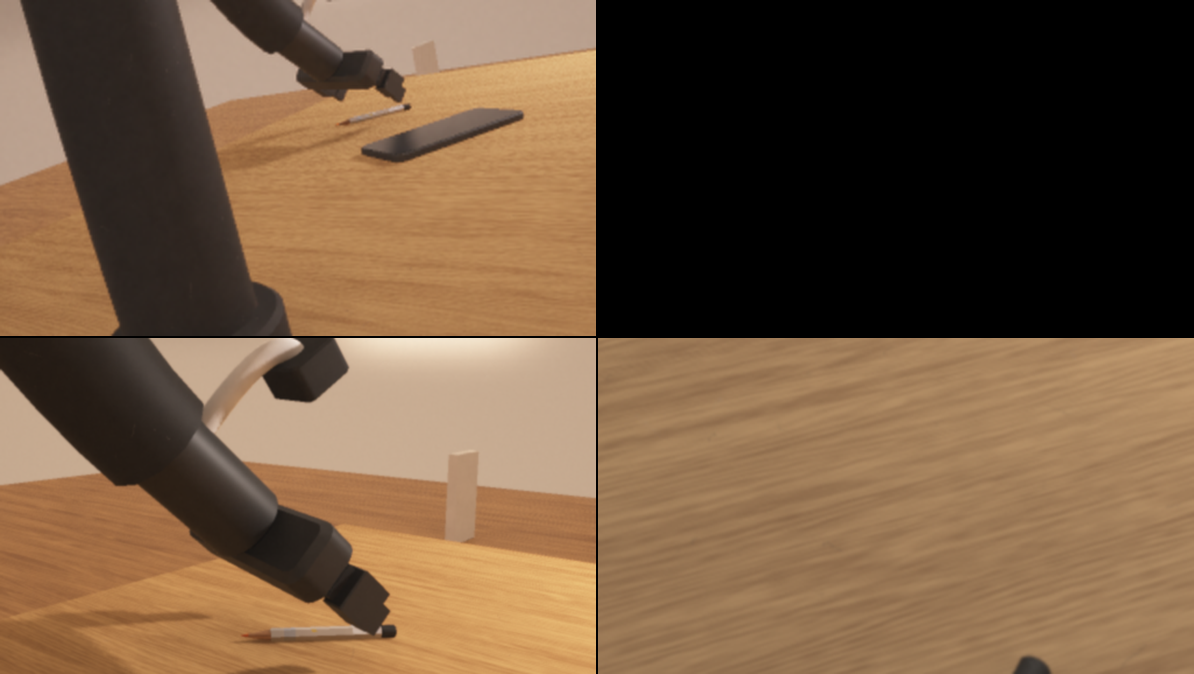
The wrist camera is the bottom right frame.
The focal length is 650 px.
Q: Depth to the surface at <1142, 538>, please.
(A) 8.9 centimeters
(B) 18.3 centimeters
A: (B)
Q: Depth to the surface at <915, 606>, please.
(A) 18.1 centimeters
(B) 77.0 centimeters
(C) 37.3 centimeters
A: (A)
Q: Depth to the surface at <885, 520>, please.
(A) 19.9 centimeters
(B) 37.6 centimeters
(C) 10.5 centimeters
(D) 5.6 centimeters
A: (A)
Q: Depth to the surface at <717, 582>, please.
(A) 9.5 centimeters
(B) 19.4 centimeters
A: (B)
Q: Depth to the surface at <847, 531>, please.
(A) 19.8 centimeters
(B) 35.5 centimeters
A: (A)
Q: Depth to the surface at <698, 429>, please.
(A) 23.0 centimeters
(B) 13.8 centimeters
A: (A)
